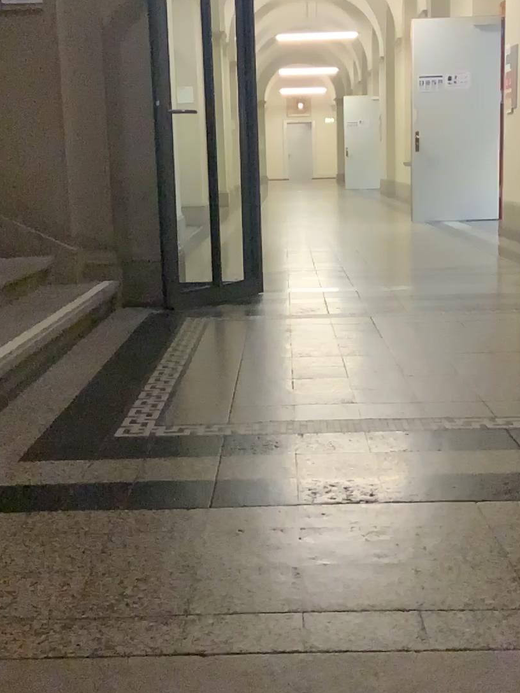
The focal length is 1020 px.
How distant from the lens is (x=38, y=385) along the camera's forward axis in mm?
3541

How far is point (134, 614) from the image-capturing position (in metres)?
1.78

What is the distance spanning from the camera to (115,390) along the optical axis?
11.5 ft

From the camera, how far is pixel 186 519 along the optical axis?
88.7 inches

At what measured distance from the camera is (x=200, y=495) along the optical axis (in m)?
2.41

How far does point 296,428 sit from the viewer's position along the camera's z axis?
2.96 m

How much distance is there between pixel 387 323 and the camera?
461 cm

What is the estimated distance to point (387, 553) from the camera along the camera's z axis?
202 centimetres

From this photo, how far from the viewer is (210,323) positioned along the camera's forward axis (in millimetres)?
4836
